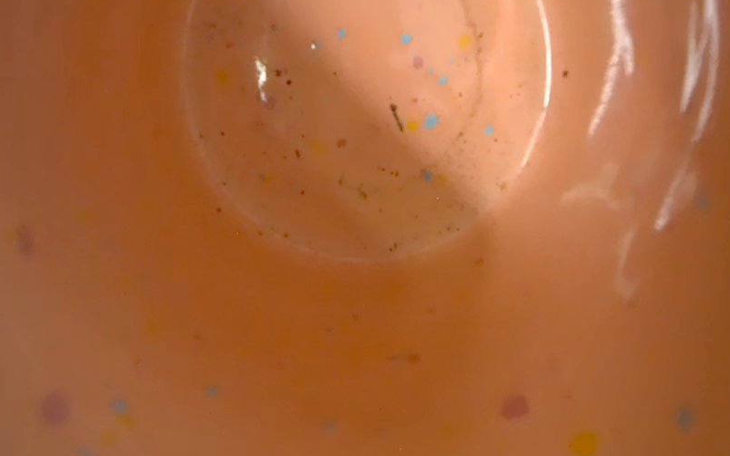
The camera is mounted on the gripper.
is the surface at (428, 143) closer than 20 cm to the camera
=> yes
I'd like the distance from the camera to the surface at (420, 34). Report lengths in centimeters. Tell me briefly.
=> Close to 11.9 cm.
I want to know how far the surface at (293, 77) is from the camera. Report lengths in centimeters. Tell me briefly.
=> About 12.2 cm.
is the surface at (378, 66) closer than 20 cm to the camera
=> yes
